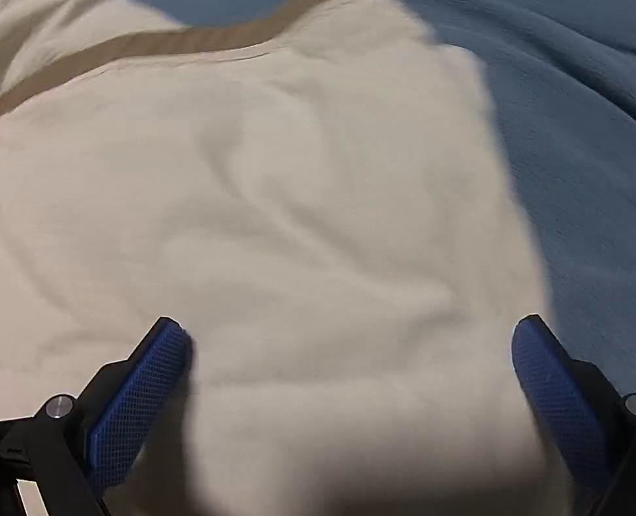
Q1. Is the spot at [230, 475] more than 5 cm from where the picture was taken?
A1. Yes

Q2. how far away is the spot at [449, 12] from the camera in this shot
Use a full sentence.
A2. From the viewpoint of this photo, the spot at [449, 12] is 22.2 cm away.

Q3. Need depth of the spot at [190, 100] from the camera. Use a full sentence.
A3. Relative to the camera, the spot at [190, 100] sits at a depth of 15.6 cm.

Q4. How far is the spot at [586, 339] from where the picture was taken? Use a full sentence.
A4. The spot at [586, 339] appears at a camera distance of 13.8 cm.

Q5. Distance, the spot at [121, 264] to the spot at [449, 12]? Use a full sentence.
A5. The Euclidean distance from the spot at [121, 264] to the spot at [449, 12] measures 24.8 cm.

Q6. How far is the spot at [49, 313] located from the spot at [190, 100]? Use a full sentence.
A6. Measured in 3D, the distance from the spot at [49, 313] to the spot at [190, 100] is 10.4 cm.

